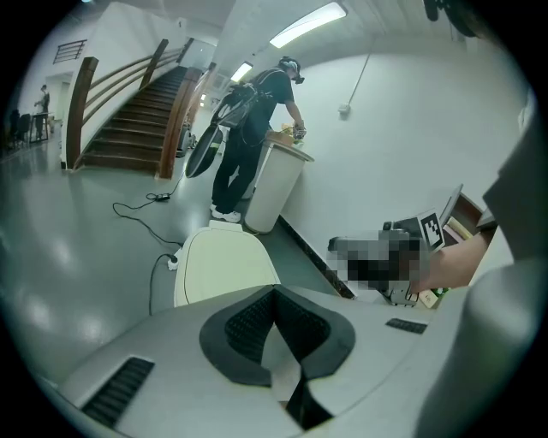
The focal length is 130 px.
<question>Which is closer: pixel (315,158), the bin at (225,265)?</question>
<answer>the bin at (225,265)</answer>
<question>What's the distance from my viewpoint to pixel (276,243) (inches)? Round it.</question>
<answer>48 in</answer>
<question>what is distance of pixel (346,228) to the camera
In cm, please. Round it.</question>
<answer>97 cm</answer>
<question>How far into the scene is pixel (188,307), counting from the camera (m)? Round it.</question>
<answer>0.06 m</answer>
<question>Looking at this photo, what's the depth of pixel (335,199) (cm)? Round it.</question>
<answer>106 cm</answer>
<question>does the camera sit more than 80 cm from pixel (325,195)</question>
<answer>yes</answer>
